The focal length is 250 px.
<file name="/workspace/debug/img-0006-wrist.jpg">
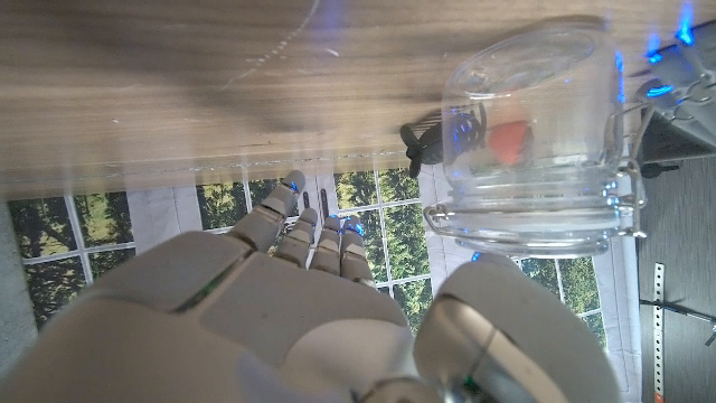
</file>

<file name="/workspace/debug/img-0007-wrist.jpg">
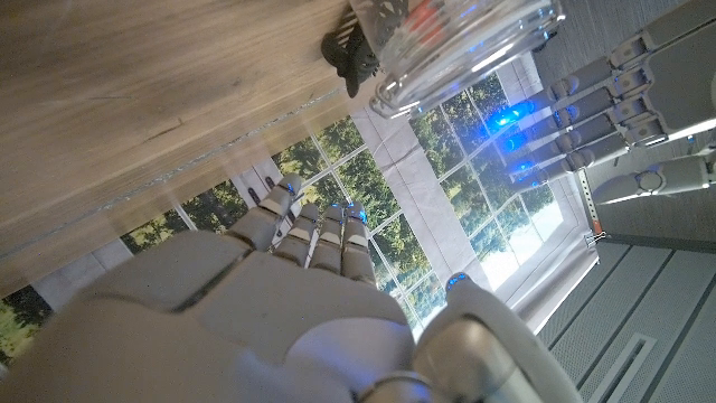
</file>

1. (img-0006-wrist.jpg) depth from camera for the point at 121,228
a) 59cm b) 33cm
a
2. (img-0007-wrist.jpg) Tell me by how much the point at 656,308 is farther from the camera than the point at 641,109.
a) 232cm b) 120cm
b
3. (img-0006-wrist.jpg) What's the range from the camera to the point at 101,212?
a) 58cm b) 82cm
a
